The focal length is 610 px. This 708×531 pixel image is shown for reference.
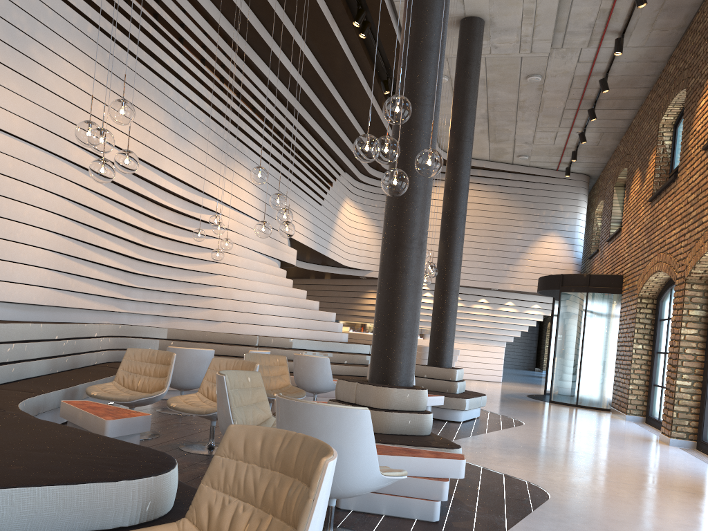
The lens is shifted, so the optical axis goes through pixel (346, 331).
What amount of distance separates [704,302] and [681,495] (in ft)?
12.9

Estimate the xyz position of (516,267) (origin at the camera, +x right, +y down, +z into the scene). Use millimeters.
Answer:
(4758, -1779, 17072)

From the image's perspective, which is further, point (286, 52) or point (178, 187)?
point (286, 52)

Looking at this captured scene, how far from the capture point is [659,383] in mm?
10351

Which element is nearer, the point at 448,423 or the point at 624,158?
the point at 448,423

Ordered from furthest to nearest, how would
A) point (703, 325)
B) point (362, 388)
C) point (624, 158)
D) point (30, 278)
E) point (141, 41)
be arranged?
1. point (624, 158)
2. point (703, 325)
3. point (141, 41)
4. point (30, 278)
5. point (362, 388)

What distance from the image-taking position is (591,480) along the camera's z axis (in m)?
5.36

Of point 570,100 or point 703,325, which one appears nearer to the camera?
point 703,325

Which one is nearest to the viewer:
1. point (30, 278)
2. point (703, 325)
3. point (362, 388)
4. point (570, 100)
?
point (362, 388)

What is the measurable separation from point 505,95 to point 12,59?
9.60m

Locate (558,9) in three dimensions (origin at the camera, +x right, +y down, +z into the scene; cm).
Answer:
(312, -476, 900)

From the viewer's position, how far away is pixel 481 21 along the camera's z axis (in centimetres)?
920

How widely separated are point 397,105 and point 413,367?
2.20 metres

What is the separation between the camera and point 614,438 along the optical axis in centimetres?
829

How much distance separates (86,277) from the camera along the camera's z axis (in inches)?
281

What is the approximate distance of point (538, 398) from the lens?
13.8 m

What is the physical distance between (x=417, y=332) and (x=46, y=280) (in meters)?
3.66

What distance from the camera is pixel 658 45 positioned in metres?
9.76

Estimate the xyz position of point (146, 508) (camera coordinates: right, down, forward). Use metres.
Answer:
(-0.69, 0.61, 2.09)

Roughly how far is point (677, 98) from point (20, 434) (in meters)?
10.6

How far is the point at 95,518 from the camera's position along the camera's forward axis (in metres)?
1.97

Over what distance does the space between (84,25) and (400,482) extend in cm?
537

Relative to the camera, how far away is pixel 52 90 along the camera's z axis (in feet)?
18.6
